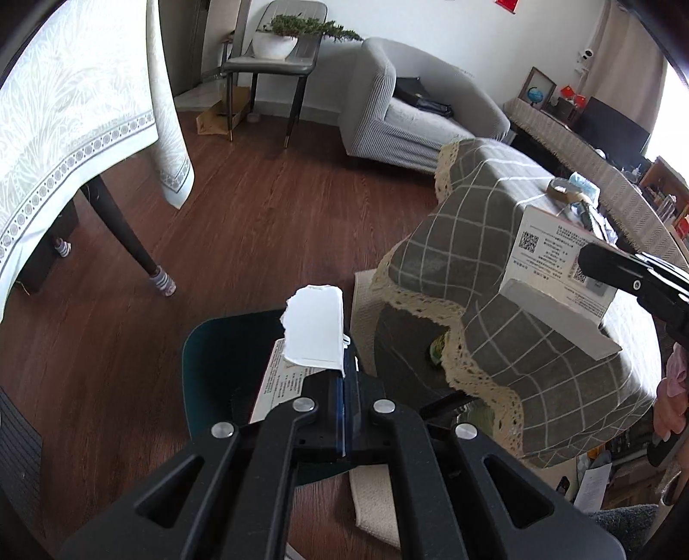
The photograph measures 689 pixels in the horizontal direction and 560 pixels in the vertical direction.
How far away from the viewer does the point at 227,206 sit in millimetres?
837

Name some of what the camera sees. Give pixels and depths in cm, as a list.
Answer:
- wooden floor [259, 207]: 86.7 cm
- white scrap [317, 330]: 12.0 cm

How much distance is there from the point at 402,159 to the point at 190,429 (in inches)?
46.52

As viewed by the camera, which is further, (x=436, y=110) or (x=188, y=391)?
(x=436, y=110)

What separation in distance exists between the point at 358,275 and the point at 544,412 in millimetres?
594

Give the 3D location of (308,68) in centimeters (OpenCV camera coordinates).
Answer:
(-14.7, -95.9, 87.5)

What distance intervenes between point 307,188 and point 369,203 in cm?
25.6

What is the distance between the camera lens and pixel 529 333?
0.581 ft

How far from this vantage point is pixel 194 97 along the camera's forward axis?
57.93 inches

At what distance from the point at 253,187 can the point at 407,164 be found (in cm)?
67.3

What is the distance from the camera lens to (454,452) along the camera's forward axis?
0.060m

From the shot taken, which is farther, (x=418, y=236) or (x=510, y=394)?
(x=418, y=236)

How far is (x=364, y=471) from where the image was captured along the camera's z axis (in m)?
0.462

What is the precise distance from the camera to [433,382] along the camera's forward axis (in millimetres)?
497

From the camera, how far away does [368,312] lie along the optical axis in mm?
682

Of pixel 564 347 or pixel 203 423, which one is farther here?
pixel 203 423

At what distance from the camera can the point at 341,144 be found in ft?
4.274

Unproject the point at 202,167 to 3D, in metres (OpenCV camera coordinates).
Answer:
(-0.601, -0.508, 0.945)
